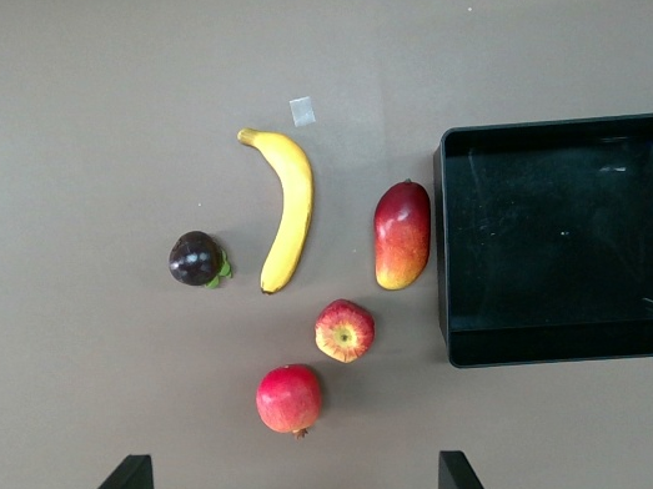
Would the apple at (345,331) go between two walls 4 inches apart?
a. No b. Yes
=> b
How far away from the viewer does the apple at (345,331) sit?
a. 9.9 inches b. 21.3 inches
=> b
